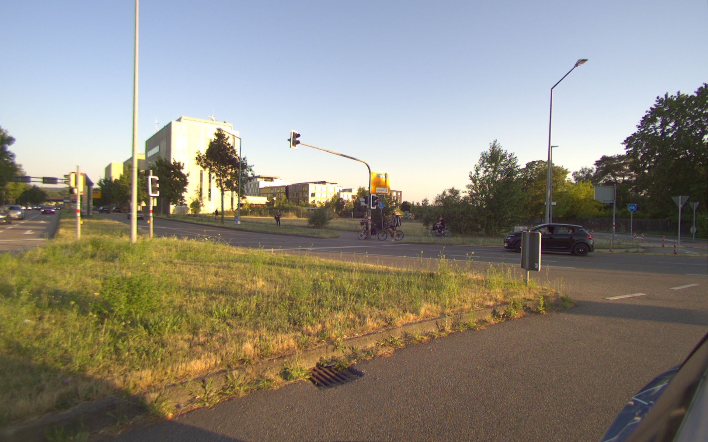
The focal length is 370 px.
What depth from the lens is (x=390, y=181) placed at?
86.4 feet

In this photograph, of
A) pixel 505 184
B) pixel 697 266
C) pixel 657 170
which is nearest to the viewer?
pixel 697 266

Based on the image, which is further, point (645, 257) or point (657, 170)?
point (657, 170)

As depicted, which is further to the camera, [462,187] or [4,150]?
[4,150]

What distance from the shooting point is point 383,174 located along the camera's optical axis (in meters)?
25.9

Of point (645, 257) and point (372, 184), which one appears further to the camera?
point (372, 184)

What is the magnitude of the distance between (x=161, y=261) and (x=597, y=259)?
615 inches

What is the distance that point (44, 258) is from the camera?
8.84 metres

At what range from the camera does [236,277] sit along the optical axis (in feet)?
23.8

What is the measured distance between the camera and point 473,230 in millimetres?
32131

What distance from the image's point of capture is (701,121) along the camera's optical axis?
46.0m

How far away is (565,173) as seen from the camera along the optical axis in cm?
7424

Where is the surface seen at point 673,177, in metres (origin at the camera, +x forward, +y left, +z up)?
(53.03, -47.01, 5.43)

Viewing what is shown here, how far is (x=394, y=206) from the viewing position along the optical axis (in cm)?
3336

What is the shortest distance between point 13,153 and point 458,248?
187ft

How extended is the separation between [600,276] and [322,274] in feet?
25.1

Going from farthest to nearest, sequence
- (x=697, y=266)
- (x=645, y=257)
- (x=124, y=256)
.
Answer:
(x=645, y=257)
(x=697, y=266)
(x=124, y=256)

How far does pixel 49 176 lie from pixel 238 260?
3190 inches

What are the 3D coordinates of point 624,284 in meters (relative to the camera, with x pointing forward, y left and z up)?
(8.80, -6.60, -1.56)

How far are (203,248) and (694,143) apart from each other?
61229 millimetres

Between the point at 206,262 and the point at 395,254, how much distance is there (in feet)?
26.2

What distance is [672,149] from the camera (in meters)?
49.1

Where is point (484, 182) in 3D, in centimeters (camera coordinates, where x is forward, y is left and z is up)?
(3001, -1107, 272)
